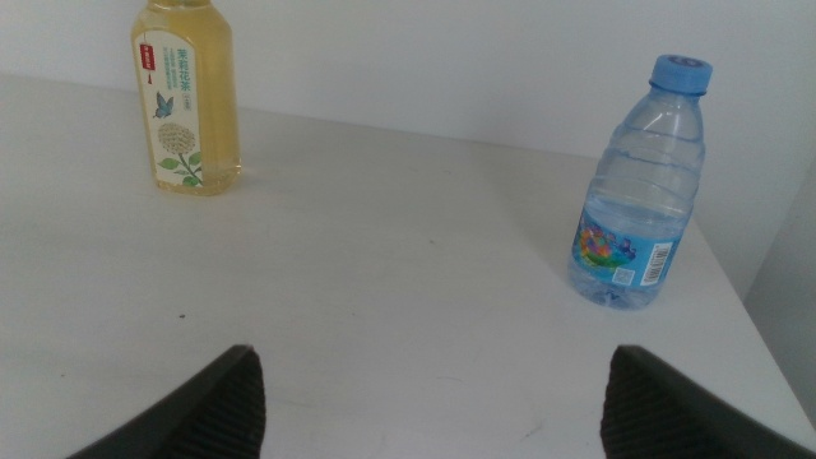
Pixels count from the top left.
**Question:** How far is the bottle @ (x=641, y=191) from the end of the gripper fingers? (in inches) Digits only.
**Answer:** 11.1

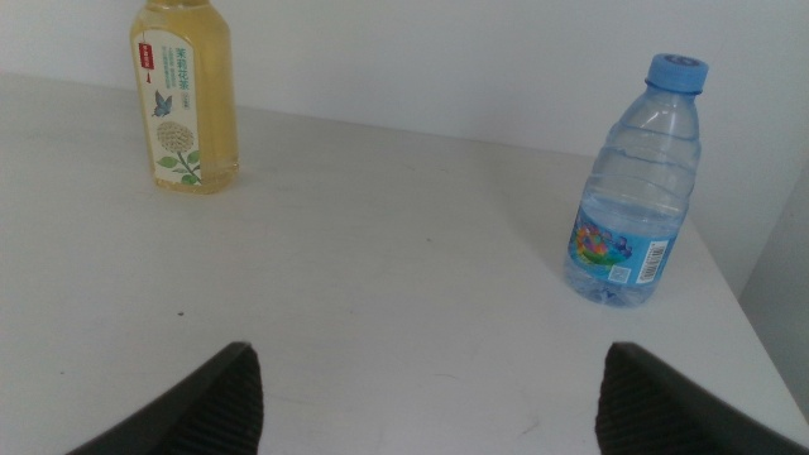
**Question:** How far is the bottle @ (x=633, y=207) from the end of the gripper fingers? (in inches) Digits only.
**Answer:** 11.1

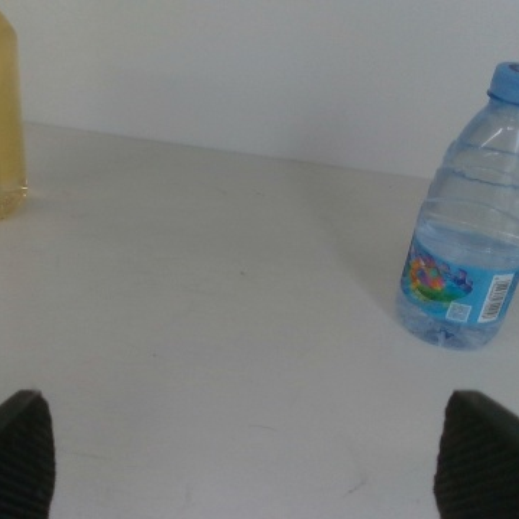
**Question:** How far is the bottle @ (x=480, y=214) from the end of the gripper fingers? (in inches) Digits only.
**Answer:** 11.1

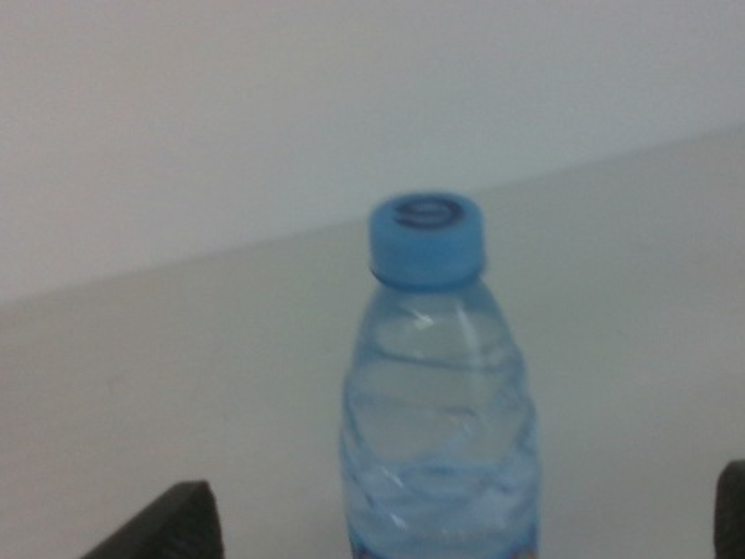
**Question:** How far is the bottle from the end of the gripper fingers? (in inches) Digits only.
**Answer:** 4.6

